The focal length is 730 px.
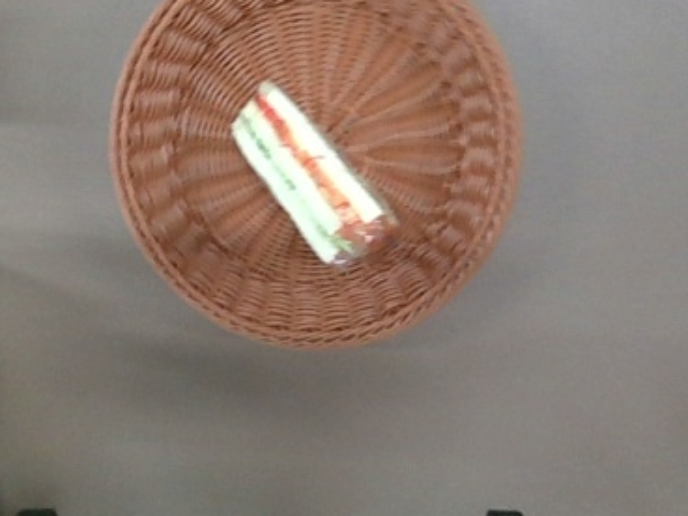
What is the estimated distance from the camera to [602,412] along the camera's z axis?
0.627 metres

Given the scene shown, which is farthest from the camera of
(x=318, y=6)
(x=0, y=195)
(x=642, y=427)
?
(x=642, y=427)

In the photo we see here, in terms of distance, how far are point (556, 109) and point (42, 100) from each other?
1.312ft

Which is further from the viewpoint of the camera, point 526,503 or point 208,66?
point 526,503

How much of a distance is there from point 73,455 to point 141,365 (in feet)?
0.361

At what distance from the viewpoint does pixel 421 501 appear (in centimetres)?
64.7

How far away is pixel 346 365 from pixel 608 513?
0.277 m

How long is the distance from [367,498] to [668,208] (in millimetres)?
356

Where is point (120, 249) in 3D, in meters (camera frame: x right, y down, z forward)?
(-0.184, -0.006, 0.594)

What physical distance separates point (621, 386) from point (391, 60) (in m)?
0.336

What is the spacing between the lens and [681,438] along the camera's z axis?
0.632 m

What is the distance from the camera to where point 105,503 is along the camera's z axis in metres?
0.650

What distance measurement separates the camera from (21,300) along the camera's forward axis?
0.605 metres

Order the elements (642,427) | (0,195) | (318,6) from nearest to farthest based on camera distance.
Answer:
(318,6), (0,195), (642,427)

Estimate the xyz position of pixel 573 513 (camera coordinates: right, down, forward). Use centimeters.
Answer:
(20.8, 23.2, 65.0)

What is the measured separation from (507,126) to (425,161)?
7.5cm

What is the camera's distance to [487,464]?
63.9 centimetres

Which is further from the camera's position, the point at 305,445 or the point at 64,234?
the point at 305,445

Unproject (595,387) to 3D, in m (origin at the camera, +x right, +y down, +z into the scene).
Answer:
(0.216, 0.112, 0.622)

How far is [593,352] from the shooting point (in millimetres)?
614

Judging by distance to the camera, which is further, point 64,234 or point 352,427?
point 352,427

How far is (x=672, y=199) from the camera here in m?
0.584

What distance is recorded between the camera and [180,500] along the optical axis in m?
0.648
